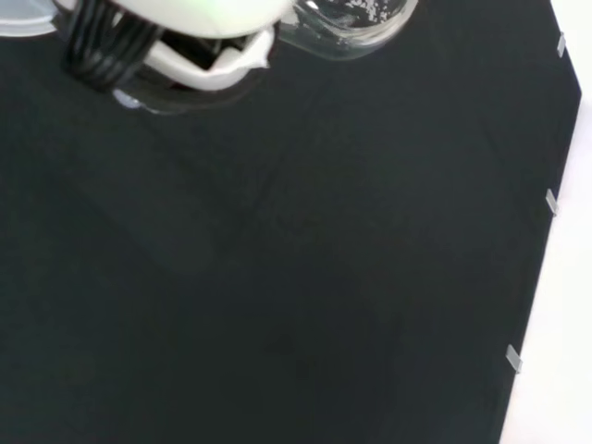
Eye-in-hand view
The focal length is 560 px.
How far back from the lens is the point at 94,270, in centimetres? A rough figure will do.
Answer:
approx. 32 cm
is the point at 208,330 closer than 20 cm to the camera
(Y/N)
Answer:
N
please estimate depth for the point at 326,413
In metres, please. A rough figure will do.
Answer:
approx. 0.47 m
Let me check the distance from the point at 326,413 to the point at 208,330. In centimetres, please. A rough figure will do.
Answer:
approx. 15 cm
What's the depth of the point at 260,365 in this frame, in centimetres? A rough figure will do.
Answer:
approx. 41 cm
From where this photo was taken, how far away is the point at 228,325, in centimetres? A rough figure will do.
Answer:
approx. 39 cm
